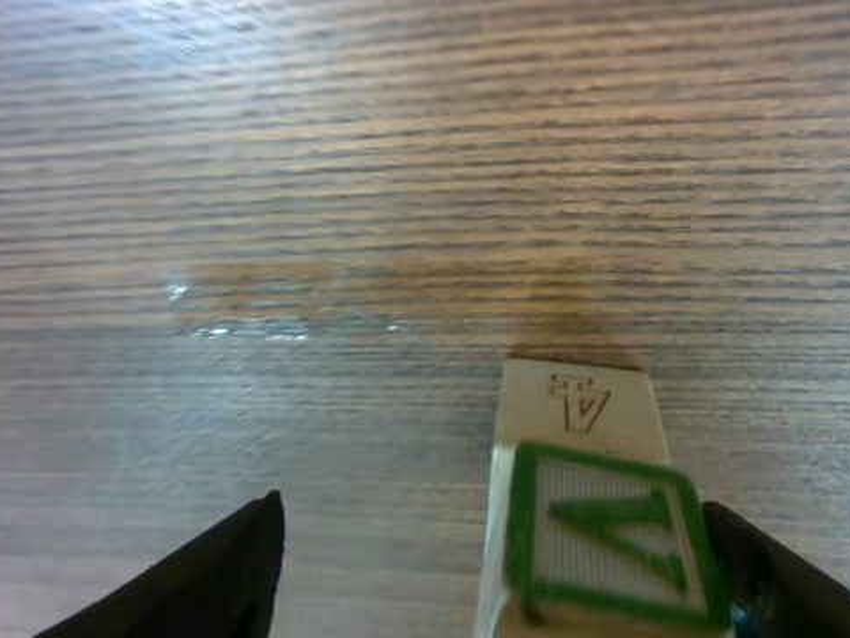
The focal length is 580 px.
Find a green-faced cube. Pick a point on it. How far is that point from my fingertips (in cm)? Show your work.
Where the fingertips would meet: pixel (485, 528), depth ≈ 9.5 cm
Green-faced cube: pixel (608, 557), depth ≈ 7.7 cm
Forward = object depth − fingertip depth = 7.7 − 9.5 = -1.8 cm
Right of the fingertips ≈ 1.7 cm
Down from the fingertips ≈ -0.2 cm
Total distance = √(forward² + right² + down²) = √((-1.8)² + 1.7² + (-0.2)²) = 2.5 cm
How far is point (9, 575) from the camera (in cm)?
18.2
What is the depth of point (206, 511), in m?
0.157
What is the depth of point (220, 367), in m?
0.134
